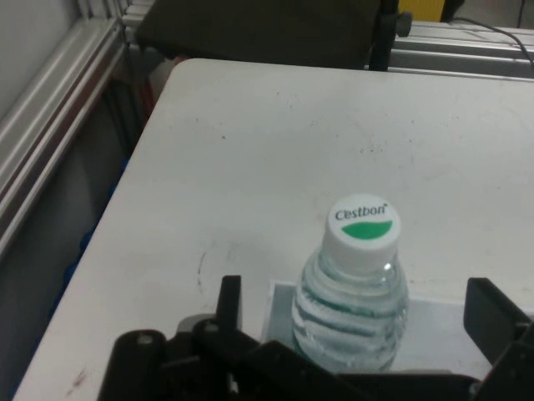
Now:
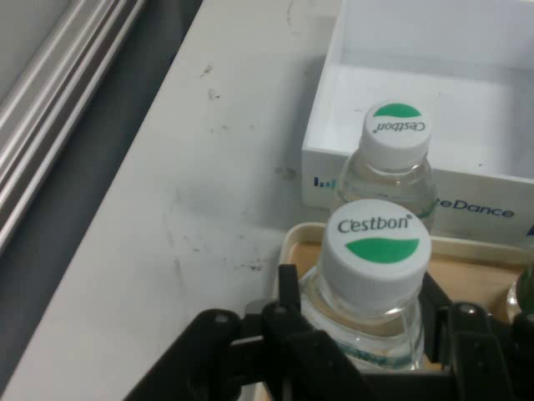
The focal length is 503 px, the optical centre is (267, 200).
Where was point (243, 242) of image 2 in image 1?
out of view
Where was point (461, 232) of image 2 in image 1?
out of view
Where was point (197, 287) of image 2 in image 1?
out of view
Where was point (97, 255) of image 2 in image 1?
out of view
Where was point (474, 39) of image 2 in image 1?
[455, 338]
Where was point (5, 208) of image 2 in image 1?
out of view
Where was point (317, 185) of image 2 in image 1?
out of view
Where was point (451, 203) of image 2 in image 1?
out of view
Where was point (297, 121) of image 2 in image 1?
out of view
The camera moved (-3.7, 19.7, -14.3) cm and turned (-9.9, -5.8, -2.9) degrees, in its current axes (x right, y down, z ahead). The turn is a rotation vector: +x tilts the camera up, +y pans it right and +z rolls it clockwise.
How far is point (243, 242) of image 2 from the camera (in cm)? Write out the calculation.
Same point in image 1: out of view, so can't triangulate
Depth by eye ~ 42.8 cm
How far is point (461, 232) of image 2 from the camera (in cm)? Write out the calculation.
Same point in image 1: out of view, so can't triangulate
Depth by eye ~ 41.4 cm
